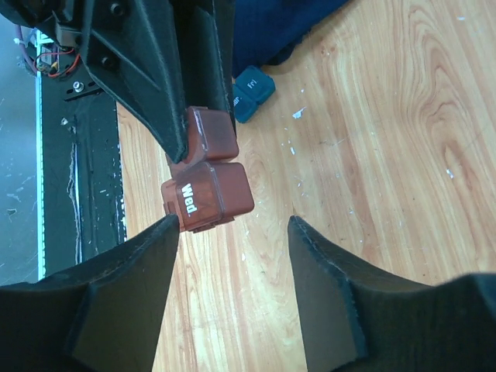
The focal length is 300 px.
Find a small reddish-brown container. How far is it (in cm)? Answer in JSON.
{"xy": [209, 193], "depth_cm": 13.7}
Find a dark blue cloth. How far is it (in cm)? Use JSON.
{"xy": [269, 26], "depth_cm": 30.7}
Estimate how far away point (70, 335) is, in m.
0.061
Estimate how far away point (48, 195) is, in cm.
39.2
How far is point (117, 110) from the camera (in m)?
0.394
